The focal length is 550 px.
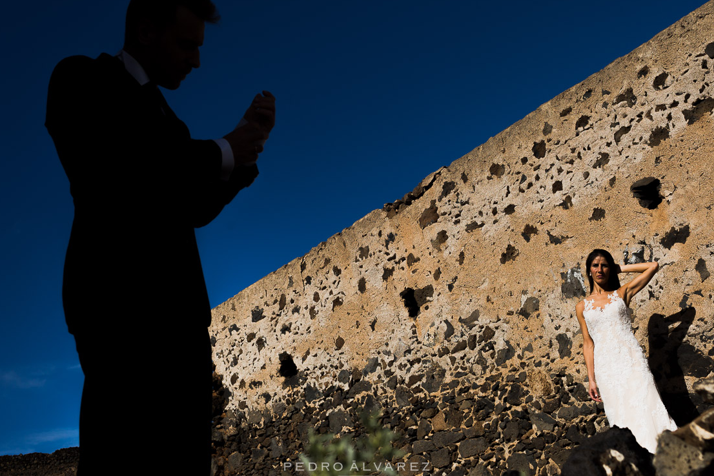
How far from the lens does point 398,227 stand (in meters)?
5.60

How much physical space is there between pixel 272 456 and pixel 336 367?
1392 mm

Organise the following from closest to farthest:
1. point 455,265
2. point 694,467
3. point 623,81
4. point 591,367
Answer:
point 694,467 < point 591,367 < point 623,81 < point 455,265

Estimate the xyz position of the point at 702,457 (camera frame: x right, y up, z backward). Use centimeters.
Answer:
(87, -55, -139)

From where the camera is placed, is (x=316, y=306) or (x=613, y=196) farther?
(x=316, y=306)

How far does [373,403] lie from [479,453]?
1.29m

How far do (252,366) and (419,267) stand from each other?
9.53 ft

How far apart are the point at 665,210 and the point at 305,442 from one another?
4216mm

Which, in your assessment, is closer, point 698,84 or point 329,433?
point 698,84

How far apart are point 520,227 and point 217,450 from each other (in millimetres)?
4922

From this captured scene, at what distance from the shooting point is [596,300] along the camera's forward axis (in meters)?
3.37

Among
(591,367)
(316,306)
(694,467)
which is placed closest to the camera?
(694,467)

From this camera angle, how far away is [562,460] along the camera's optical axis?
374 cm

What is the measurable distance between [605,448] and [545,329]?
255cm

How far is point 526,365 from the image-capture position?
4183 mm

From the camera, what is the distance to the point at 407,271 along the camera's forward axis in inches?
213

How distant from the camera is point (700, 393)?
5.11 feet

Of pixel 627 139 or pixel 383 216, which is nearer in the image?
pixel 627 139

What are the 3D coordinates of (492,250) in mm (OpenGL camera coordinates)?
(1143, -109, -4673)

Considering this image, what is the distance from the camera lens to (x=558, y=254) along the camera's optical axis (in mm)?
4185

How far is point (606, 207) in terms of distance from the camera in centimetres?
396

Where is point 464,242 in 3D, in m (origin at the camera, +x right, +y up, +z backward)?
(0.96, -0.04, -4.93)

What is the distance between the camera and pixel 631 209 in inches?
150
